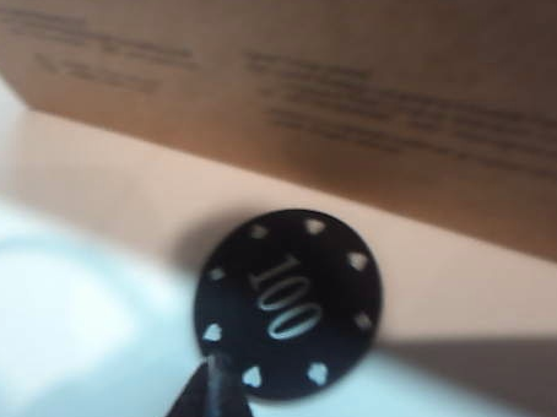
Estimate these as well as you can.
[request] tell me up or down in the wrist image to point at the box at pixel (x=423, y=47)
[reply] up
[request] What is the Euclidean distance from the gripper fingertips to the black chip at pixel (x=290, y=286), in centimeters?
[reply] 2.3cm
[request] What's the z-distance of the box at pixel (x=423, y=47) from the camera, in centimeters?
[reply] 7.7cm
[request] To get my fingers lined up with the box at pixel (x=423, y=47), which way and how far do I move sideways, in centimeters?
[reply] 3.0cm to the right
